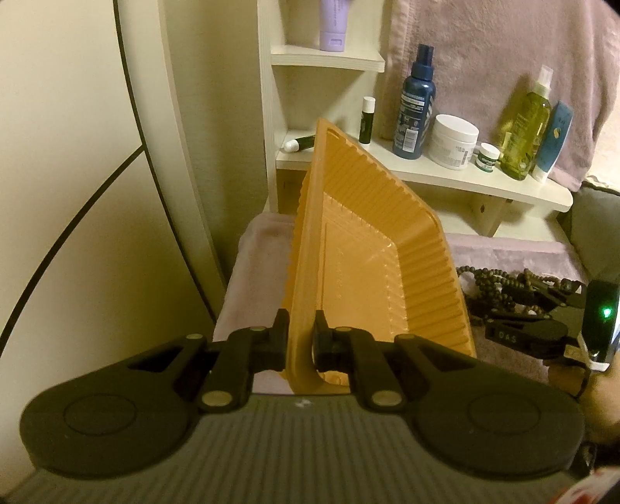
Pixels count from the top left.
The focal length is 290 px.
distance from the empty orange plastic tray at (360, 248) to the beads at (484, 283) is roughly 16.7 cm
The estimated depth of the beads at (484, 283) from the camera is 30.4 cm.
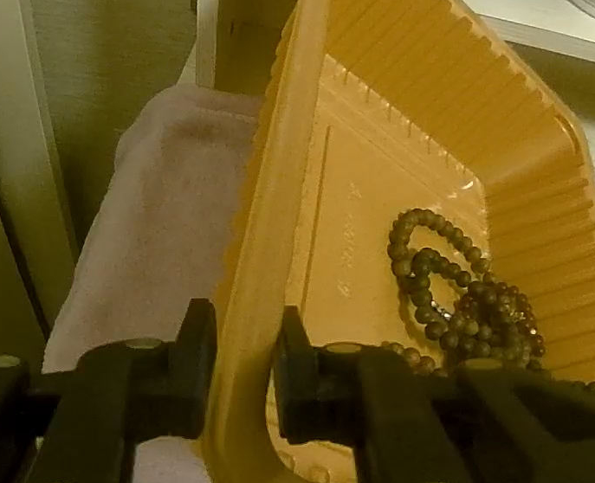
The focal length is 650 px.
distance from the point at (3, 4) to the orange ribbed tray at (526, 149) is roughly 36.8 cm
The estimated depth of the orange ribbed tray at (526, 149) from the camera is 36.2 cm.
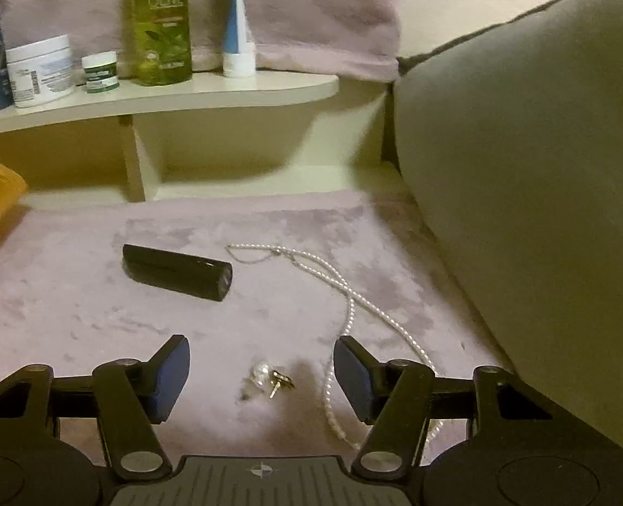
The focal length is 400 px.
distance from the grey cushion at (563, 196) to the black tube at (177, 271) is roughly 21.6 cm
The estimated depth of the mauve cloth at (71, 306) from the camera is 22.2 cm.
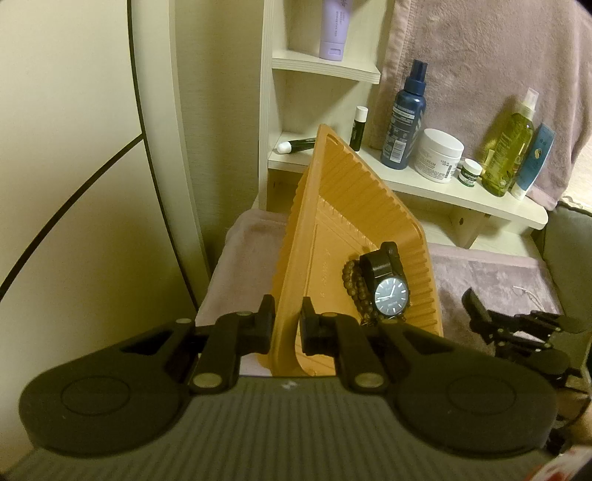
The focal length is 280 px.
distance from the ribbed orange tray at (333, 207) to the black watch at (389, 292) is roughly 12.1 cm
The estimated depth of the ribbed orange tray at (333, 207) from the camera is 32.6 cm.
